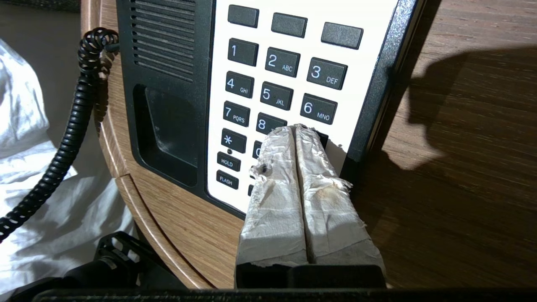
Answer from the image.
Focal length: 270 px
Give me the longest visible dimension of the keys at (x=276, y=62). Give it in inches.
It's 0.6 in long.

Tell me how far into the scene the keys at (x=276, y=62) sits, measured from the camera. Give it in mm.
The camera is 119 mm from the keys at (x=276, y=62).

